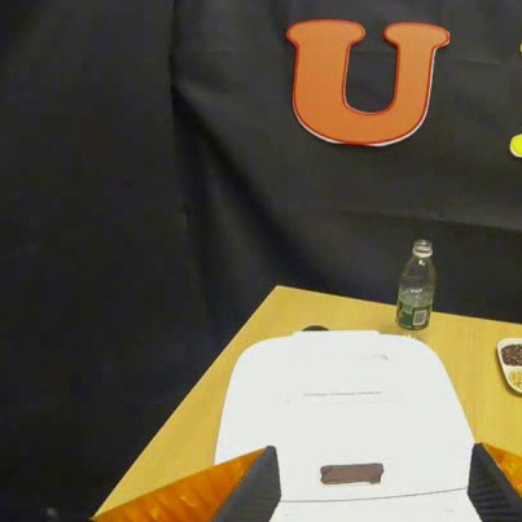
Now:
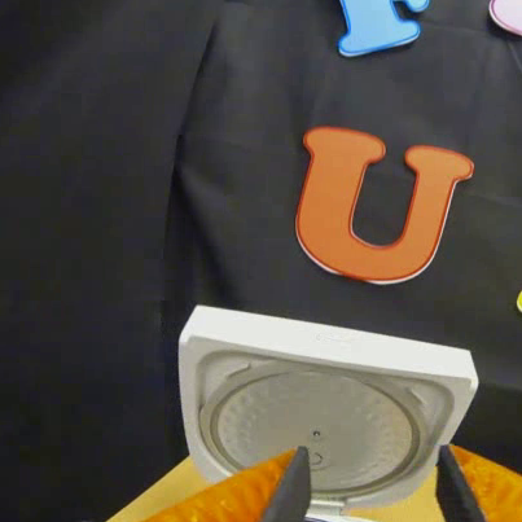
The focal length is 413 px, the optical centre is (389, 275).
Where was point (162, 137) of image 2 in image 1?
[154, 60]
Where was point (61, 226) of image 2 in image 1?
[79, 155]
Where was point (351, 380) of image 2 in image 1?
moved
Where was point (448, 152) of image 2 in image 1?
[424, 25]
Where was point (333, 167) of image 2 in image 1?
[319, 53]
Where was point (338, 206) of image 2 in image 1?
[330, 84]
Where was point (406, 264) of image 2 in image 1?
[401, 124]
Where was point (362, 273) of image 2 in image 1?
[361, 139]
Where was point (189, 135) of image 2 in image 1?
[178, 53]
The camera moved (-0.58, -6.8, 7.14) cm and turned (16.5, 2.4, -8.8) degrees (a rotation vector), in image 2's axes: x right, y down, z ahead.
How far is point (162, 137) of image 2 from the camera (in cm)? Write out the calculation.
In image 1: (154, 60)
Lens distortion: too large to triangulate
Estimated depth ≈ 65.0 cm
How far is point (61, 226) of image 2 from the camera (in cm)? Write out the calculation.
In image 1: (79, 155)
Lens distortion: too large to triangulate
Estimated depth ≈ 51.7 cm
